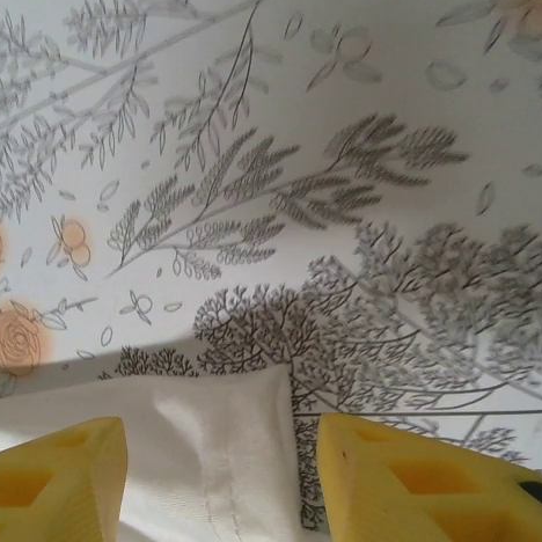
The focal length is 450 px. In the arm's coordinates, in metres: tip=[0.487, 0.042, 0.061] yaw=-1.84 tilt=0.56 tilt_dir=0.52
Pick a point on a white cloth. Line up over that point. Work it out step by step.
White cloth: pixel (211, 442)
Where the gripper would land: (278, 378)
Offset right in the image ≈ -0.017 m
Offset up in the image ≈ -0.019 m
Image right, in the arm's axes = (cos(yaw), sin(yaw)) = (cos(-1.84), sin(-1.84)) = (-0.266, -0.964)
Image up, in the arm's axes = (-sin(yaw), cos(yaw)) = (0.964, -0.266)
Move = offset right · image right + offset up · image up = -0.017 · (-0.266, -0.964) + (-0.019) · (0.964, -0.266) = (-0.014, 0.021) m
New position = tip + move = (0.487, 0.042) + (-0.014, 0.021) = (0.473, 0.063) m
Length of the move = √((-0.014)² + 0.021²) = 0.025 m
Lined up before the move (within 0.02 m)? 0.025 ≥ 0.02, so no
